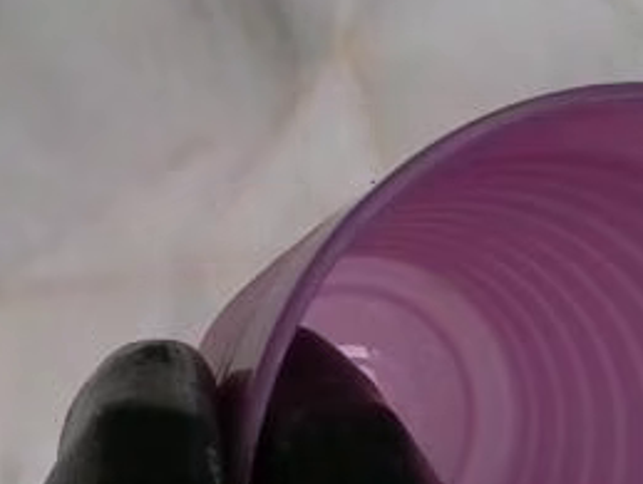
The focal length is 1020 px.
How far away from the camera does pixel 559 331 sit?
14.1 centimetres

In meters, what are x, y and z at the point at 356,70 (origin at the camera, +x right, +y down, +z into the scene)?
(0.022, -0.125, 0.759)

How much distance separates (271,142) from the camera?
0.746m

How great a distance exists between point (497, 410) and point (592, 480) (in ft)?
0.051

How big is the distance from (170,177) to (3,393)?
0.202 metres

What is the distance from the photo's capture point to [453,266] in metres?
0.141

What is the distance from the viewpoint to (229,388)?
79 mm

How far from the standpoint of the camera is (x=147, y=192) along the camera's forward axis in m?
0.742

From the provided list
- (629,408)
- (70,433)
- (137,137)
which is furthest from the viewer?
(137,137)

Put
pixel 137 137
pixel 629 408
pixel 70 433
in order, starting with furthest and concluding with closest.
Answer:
1. pixel 137 137
2. pixel 629 408
3. pixel 70 433

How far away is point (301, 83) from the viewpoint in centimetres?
76.0

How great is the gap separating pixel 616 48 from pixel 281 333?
729 mm

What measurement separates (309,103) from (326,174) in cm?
5.8

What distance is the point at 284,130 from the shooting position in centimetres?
74.9

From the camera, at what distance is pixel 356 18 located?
0.773 m

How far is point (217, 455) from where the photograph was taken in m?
0.069

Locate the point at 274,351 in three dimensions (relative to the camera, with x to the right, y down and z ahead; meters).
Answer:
(-0.004, 0.008, 0.076)

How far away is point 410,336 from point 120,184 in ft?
2.036

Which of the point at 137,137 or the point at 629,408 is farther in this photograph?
the point at 137,137

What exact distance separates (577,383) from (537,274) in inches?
0.71

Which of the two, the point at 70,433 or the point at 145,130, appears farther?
the point at 145,130

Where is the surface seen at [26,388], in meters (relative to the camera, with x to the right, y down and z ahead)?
(-0.215, 0.107, 0.704)
